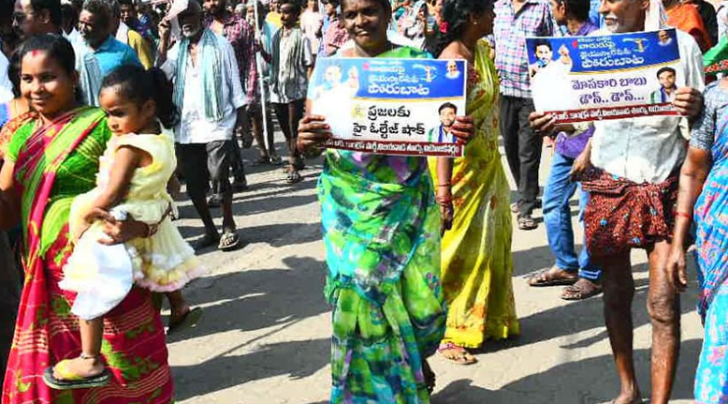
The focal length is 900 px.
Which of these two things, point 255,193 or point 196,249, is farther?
point 255,193

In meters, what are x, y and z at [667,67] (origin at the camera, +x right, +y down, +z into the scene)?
(1.11, -0.49, 3.28)

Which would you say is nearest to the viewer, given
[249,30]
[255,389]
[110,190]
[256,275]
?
[110,190]

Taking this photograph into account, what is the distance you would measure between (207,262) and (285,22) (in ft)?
13.4

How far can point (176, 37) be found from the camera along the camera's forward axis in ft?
24.2

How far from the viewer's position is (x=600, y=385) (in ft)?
14.5

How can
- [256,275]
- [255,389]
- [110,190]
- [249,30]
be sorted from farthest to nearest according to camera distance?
[249,30] → [256,275] → [255,389] → [110,190]

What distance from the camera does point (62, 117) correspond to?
3.25m

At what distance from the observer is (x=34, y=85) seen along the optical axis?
10.6ft

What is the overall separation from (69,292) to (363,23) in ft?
5.04

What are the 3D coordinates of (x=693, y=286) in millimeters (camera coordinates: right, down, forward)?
(2131, 543, 5836)

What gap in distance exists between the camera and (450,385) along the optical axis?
14.8 ft

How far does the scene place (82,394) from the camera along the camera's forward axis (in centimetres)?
328

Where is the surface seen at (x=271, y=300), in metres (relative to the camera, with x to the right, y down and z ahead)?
(-0.62, 0.66, 6.05)

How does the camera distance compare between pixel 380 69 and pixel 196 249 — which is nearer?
pixel 380 69

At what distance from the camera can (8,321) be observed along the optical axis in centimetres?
382

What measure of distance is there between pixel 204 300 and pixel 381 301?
9.34 feet

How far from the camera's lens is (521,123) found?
7.35 meters

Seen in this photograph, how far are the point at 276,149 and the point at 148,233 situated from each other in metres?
9.17

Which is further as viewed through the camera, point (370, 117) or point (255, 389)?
point (255, 389)

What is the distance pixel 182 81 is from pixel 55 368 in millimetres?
4514

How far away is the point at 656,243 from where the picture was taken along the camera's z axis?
3.68 meters

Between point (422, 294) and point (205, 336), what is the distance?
2.25 m
